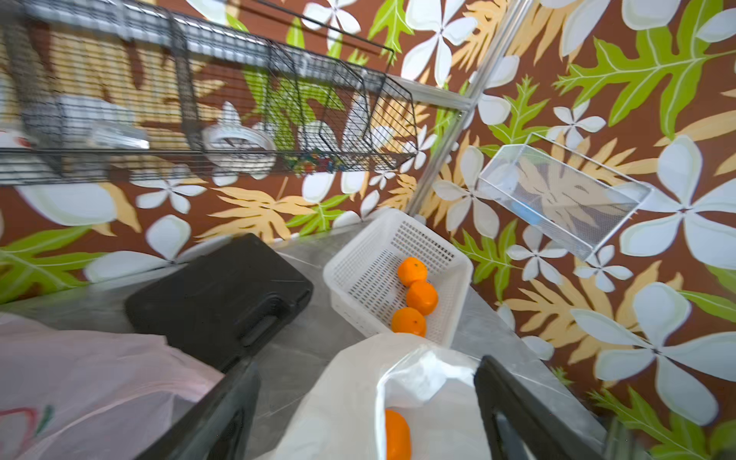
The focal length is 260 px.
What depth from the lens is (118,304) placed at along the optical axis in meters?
0.426

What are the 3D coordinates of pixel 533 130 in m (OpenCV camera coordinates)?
(0.418, -0.226, 0.644)

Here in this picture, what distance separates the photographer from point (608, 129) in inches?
21.12

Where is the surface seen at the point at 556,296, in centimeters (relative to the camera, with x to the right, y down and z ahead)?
(48.8, 16.7, 66.2)

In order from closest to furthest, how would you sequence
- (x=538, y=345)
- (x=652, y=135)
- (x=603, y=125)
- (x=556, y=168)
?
(x=652, y=135) → (x=603, y=125) → (x=556, y=168) → (x=538, y=345)

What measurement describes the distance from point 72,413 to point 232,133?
324 millimetres

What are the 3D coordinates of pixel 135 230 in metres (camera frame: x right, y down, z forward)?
(-0.393, 0.004, 0.440)

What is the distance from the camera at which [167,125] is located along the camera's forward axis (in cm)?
36.5

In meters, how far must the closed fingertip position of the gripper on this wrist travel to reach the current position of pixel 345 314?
0.450

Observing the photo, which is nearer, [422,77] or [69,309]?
[69,309]

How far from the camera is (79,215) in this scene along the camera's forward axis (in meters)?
0.378

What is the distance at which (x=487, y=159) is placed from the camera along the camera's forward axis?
2.443ft

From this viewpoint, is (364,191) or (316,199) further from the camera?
(364,191)

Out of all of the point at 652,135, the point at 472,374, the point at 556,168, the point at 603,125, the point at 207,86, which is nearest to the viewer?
the point at 472,374

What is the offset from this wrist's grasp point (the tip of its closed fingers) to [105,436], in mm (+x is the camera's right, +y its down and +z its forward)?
(-244, 133, 145)

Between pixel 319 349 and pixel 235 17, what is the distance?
0.503 meters

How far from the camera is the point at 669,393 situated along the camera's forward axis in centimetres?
53.1

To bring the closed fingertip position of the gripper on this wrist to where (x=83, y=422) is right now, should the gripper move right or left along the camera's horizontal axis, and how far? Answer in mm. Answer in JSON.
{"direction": "left", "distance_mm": 255}

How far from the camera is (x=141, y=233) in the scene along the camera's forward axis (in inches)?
17.66

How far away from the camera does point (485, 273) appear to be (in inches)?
31.59

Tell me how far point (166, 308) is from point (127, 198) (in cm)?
17.4

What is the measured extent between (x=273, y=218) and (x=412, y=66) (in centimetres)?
44.6

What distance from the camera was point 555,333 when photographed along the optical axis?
2.222 ft

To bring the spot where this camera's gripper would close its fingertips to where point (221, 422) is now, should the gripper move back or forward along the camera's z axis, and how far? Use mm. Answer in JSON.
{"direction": "back", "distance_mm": 23}

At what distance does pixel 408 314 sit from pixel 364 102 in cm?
42.2

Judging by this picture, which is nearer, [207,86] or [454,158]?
[207,86]

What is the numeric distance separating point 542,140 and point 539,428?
0.732m
